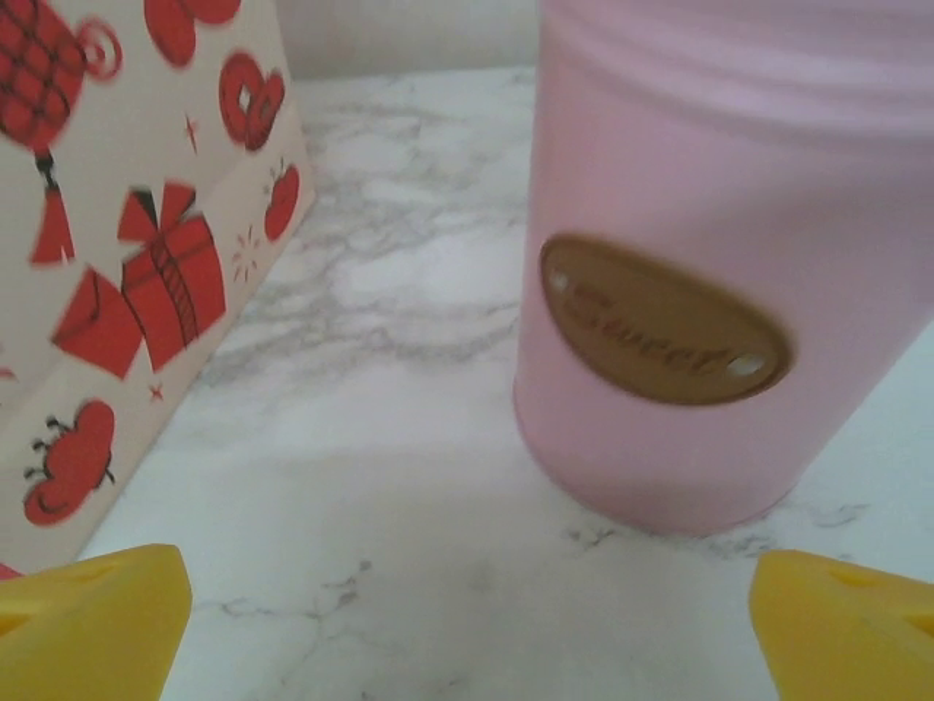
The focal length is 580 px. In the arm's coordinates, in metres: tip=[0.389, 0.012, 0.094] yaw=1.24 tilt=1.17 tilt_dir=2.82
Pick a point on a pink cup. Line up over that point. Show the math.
Pink cup: pixel (701, 292)
Where the gripper would land: (479, 696)
Error right in the image ≈ 0.044 m
Error up in the image ≈ 0.046 m
Image right, in the arm's axes = (cos(yaw), sin(yaw)) = (cos(1.24), sin(1.24)) = (0.325, 0.946)
Image up, in the arm's axes = (-sin(yaw), cos(yaw)) = (-0.946, 0.325)
Move = error right × image right + error up × image up = 0.044 × (0.325, 0.946) + 0.046 × (-0.946, 0.325) = (-0.029, 0.057) m
New position = tip + move = (0.389, 0.012) + (-0.029, 0.057) = (0.360, 0.069) m
Distance to move = √((-0.029)² + 0.057²) = 0.064 m
Lined up to begin with (within 0.02 m)? 0.064 ≥ 0.02, so no
